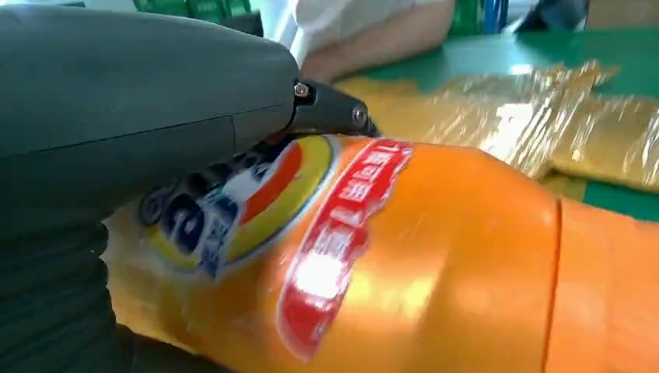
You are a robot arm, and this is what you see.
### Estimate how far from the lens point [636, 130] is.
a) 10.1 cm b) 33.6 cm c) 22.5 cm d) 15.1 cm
c

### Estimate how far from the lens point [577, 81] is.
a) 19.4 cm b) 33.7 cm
b

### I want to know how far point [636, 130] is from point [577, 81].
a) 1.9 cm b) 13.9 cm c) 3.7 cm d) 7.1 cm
b

